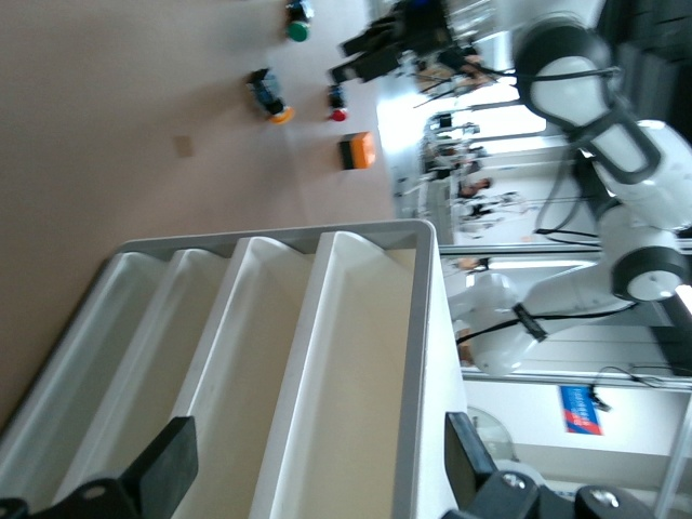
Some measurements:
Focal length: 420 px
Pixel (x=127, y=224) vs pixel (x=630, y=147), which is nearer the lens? Pixel (x=127, y=224)
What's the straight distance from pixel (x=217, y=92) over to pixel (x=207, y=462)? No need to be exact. 45 centimetres
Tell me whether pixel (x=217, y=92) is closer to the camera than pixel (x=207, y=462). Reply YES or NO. NO
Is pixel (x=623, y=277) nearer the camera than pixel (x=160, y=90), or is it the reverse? Pixel (x=160, y=90)
